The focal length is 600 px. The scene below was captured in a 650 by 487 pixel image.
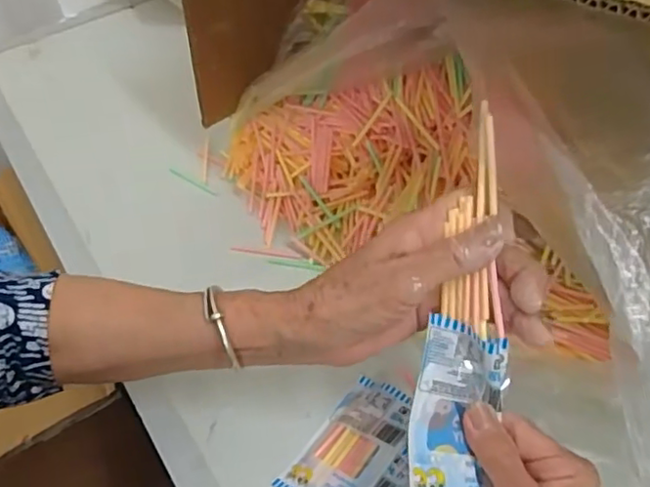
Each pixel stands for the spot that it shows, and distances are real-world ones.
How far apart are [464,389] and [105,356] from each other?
207 mm

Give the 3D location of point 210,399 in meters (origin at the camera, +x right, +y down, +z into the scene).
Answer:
(-0.085, 0.117, 0.434)

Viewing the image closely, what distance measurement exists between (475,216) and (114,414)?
574 millimetres

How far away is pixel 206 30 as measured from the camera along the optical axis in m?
0.520

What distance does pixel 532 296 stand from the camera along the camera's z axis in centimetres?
30.6

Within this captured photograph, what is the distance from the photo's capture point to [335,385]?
439 mm

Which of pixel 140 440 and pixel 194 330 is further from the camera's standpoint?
pixel 140 440

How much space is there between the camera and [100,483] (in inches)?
27.98

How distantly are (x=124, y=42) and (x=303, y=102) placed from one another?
0.960 ft

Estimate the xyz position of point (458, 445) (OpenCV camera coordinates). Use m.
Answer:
(0.074, 0.113, 0.323)

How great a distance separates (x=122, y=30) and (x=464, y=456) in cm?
66.2

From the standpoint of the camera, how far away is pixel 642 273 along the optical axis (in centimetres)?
26.9

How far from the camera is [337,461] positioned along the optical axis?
1.288 ft

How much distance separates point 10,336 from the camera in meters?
0.342

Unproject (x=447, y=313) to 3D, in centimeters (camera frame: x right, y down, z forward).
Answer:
(6.7, 4.0, 32.8)

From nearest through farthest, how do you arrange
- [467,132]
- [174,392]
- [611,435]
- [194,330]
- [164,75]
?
[194,330], [611,435], [174,392], [467,132], [164,75]

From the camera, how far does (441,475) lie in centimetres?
31.3

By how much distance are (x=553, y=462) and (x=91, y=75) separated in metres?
0.634

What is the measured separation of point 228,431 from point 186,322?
12.6 cm

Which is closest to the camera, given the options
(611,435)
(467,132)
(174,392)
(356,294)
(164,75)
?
(356,294)

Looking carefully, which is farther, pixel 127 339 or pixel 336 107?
pixel 336 107

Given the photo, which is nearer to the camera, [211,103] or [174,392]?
[174,392]

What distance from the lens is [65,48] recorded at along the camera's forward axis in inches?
29.07
